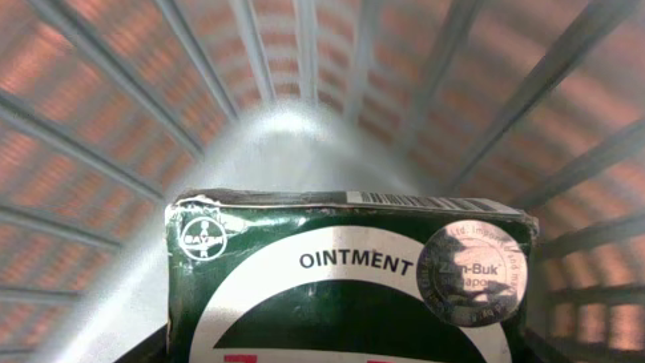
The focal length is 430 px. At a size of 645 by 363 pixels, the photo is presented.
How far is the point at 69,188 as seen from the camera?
0.195 metres

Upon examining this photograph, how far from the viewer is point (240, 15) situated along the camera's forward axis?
20.7cm

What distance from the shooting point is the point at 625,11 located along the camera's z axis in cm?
11.3

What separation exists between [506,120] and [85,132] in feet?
0.577

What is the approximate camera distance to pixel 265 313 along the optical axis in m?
0.072

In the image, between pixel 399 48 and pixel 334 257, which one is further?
pixel 399 48

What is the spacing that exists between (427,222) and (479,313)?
17 mm

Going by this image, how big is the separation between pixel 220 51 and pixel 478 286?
0.614 feet

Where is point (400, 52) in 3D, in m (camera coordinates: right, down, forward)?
(0.034, -0.055, 0.185)

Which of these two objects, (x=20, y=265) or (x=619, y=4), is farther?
(x=20, y=265)

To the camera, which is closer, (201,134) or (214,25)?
(214,25)

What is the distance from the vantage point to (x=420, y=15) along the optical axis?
6.34 inches

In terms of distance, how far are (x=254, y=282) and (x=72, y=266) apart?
19.6 cm

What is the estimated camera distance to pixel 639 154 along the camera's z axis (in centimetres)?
14.3

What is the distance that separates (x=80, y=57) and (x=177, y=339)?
0.437ft

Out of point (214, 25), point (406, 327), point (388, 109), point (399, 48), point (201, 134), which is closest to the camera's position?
point (406, 327)

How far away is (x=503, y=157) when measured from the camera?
19.6cm

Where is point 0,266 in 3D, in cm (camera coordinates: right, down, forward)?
(-13.9, 3.7, 18.8)

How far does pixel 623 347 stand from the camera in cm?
18.2

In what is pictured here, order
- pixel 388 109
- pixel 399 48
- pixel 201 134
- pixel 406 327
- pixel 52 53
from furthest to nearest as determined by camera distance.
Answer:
pixel 201 134, pixel 388 109, pixel 399 48, pixel 52 53, pixel 406 327

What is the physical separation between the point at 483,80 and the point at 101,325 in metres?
0.244

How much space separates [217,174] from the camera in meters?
0.274

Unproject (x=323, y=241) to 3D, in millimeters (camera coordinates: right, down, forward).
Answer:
(0, 10, 71)
